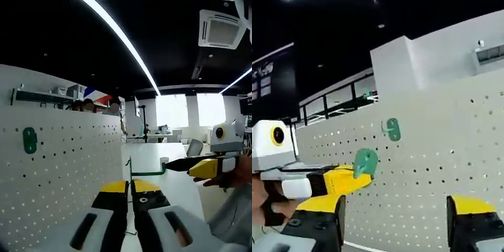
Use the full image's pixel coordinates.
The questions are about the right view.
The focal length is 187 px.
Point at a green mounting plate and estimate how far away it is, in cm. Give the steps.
Position in the image: (391, 129)
Endpoints: (387, 120), (397, 140)
Apparent span = sqrt((397 - 387)^2 + (140 - 120)^2) = 22 px
Actual span: about 4.3 cm
Distance from the camera = focal length * actual span / apparent span = 187 * 4.3 / 22 = 36.6 cm
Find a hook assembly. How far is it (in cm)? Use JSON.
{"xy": [364, 159], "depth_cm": 19.0}
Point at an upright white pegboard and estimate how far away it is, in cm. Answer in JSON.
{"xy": [478, 148], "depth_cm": 28.1}
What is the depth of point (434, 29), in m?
2.938
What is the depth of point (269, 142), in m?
0.192
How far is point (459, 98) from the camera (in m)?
0.299
